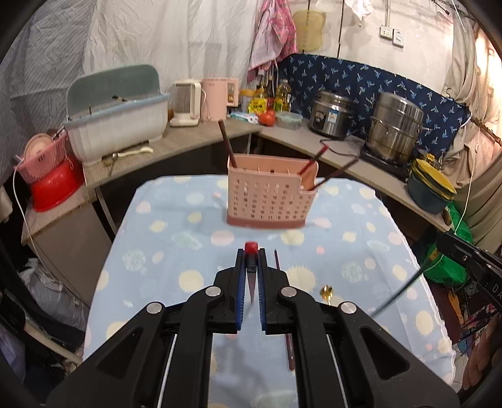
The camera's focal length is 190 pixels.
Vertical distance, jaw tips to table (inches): 8
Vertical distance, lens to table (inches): 12
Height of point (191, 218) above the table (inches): 0
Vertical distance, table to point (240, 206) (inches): 2
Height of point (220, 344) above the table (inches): 0
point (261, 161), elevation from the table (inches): 5
